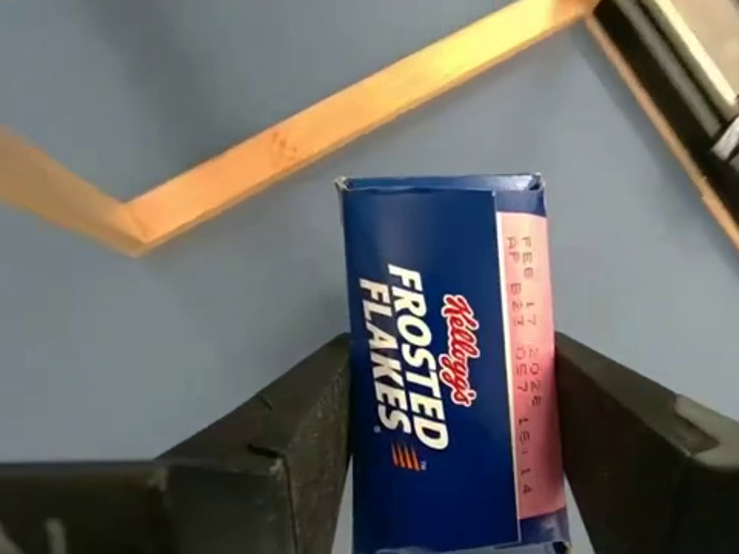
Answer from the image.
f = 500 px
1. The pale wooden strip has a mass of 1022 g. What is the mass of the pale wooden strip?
1022 g
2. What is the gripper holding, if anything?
A Frosted Flakes box
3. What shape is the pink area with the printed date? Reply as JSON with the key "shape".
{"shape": "rectangle"}
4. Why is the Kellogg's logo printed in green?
The Kellogg's logo isn't green; it is red with a white outline.
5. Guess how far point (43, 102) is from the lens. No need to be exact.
Roughly 0.24 metres
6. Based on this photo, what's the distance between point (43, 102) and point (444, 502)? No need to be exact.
Roughly 0.25 metres
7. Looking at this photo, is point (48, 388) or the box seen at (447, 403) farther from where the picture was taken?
Point (48, 388)
